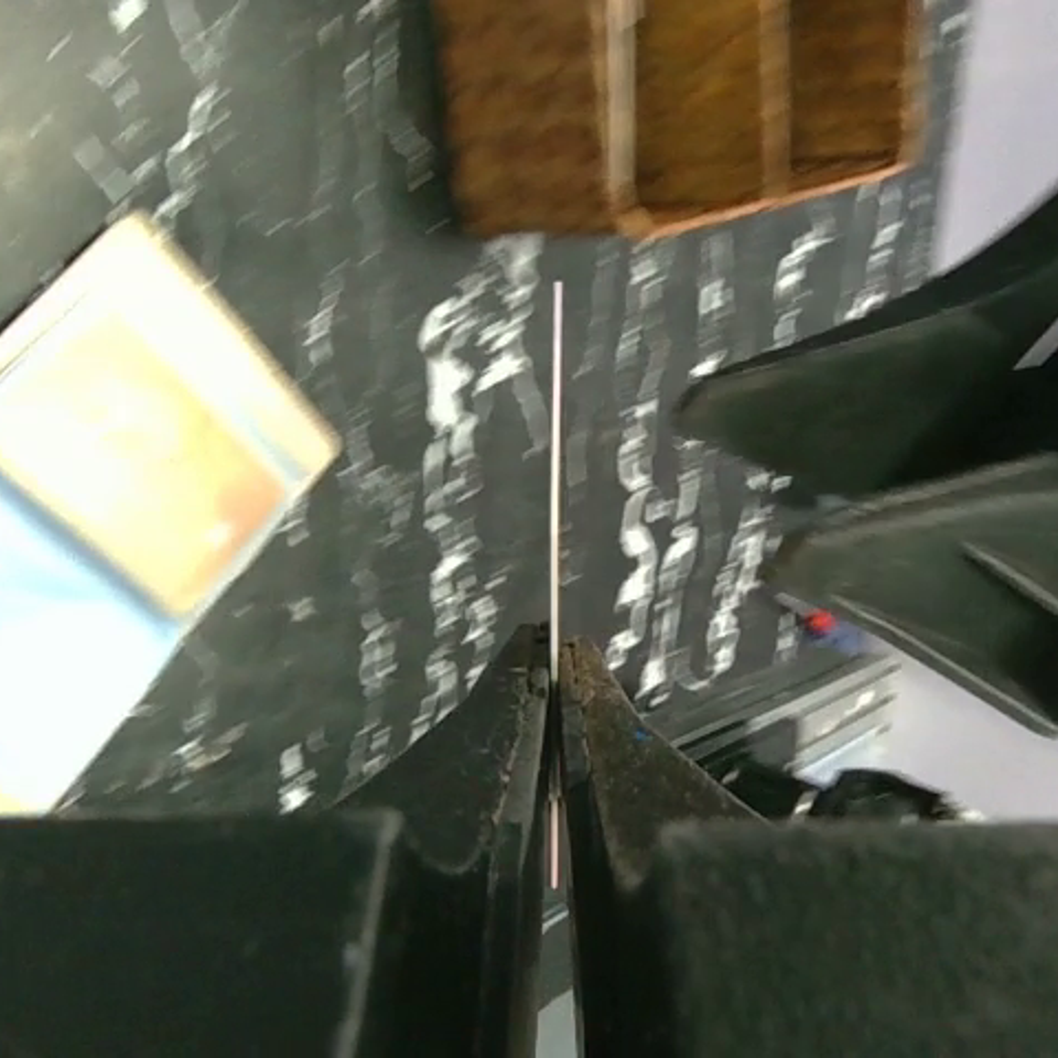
[INFO] the golden-yellow credit card at 93,428 longest visible dimension (meters): 0.09
[INFO] larger camera distance the woven basket at 651,120 or the golden-yellow credit card at 93,428: woven basket
[INFO] breadth of the golden-yellow credit card at 93,428 (meters): 0.06
